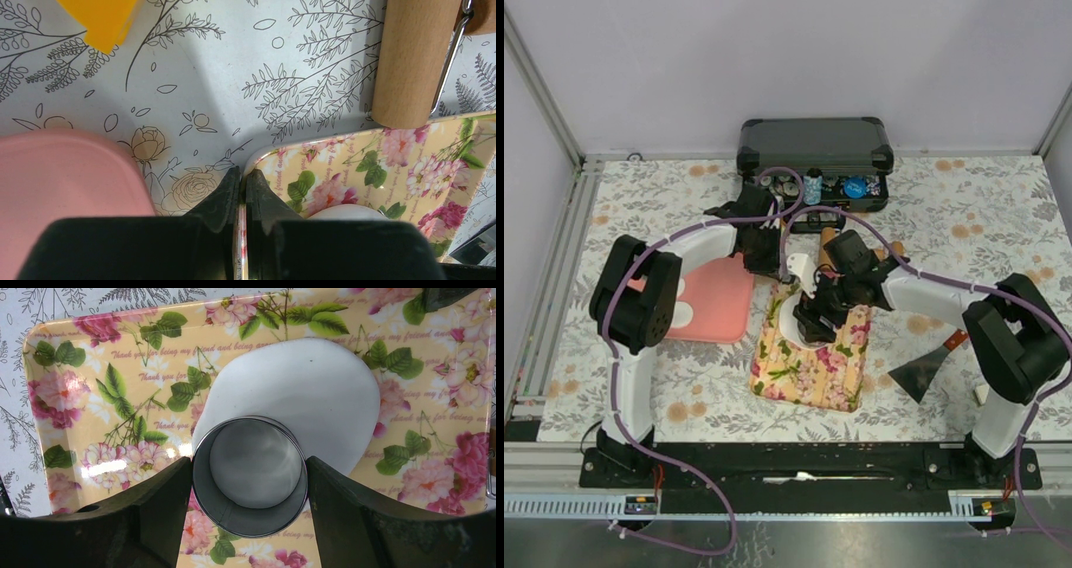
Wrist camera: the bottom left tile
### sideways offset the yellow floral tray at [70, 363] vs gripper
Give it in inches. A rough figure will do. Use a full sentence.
Taken left-right from the claw, the yellow floral tray at [70, 363] is located 5 inches left.

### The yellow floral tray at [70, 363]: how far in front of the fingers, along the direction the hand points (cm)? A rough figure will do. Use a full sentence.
In the pointing direction, the distance still to close between the jaws and the yellow floral tray at [70, 363] is 8 centimetres.

